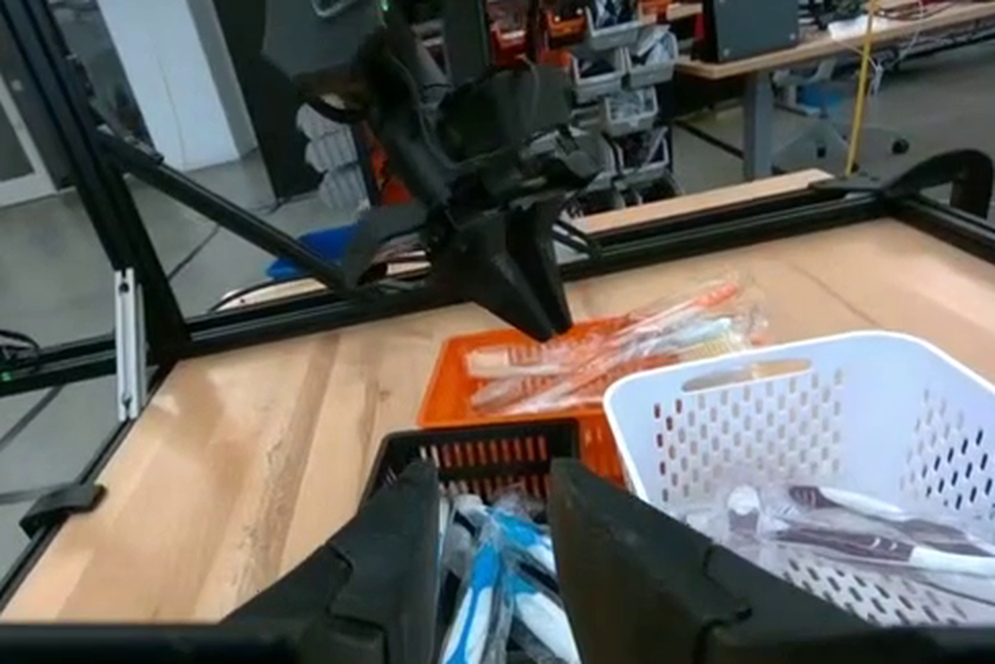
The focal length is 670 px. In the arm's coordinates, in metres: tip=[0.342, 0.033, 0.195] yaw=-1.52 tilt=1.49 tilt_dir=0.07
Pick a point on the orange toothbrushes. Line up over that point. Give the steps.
Orange toothbrushes: pixel (630, 340)
Where the gripper would land: below the picture
Gap right in the picture ≈ 0.089 m
Gap up in the picture ≈ 0.290 m
Picture right, in the arm's axes = (cos(yaw), sin(yaw)) = (cos(-1.52), sin(-1.52)) = (0.051, -0.999)
Picture up, in the arm's axes = (-sin(yaw), cos(yaw)) = (0.999, 0.051)
Move = gap right × picture right + gap up × picture up = 0.089 × (0.051, -0.999) + 0.290 × (0.999, 0.051) = (0.294, -0.074) m
New position = tip + move = (0.342, 0.033) + (0.294, -0.074) = (0.636, -0.041) m
Distance to move = √(0.294² + (-0.074)²) = 0.303 m
Lined up already (within 0.02 m)? 0.303 ≥ 0.02, so no
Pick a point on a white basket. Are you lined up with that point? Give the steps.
White basket: pixel (794, 440)
Where the gripper would land: below the picture
Gap right in the picture ≈ 0.144 m
Gap up in the picture ≈ 0.199 m
Picture right, in the arm's axes = (cos(yaw), sin(yaw)) = (cos(-1.52), sin(-1.52)) = (0.051, -0.999)
Picture up, in the arm's axes = (-sin(yaw), cos(yaw)) = (0.999, 0.051)
Move = gap right × picture right + gap up × picture up = 0.144 × (0.051, -0.999) + 0.199 × (0.999, 0.051) = (0.206, -0.134) m
New position = tip + move = (0.342, 0.033) + (0.206, -0.134) = (0.548, -0.101) m
Distance to move = √(0.206² + (-0.134)²) = 0.246 m
Lined up (within 0.02 m)? 0.246 ≥ 0.02, so no
